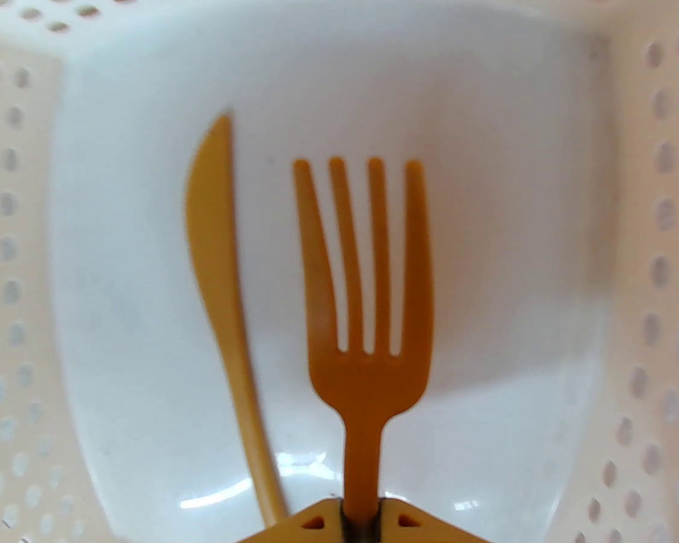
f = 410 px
(1) Checking: how far is pixel (267, 190) from the fork at (370, 381)?
Solution: 0.056 meters.
(2) How far from the tan knife at (219, 273) is pixel (171, 323)?
Solution: 0.024 meters.
(3) Distance from pixel (183, 318) to pixel (54, 275)?
Solution: 0.059 meters.
(4) between the tan knife at (219, 273) and the fork at (370, 381) which is further from camera
Solution: The tan knife.
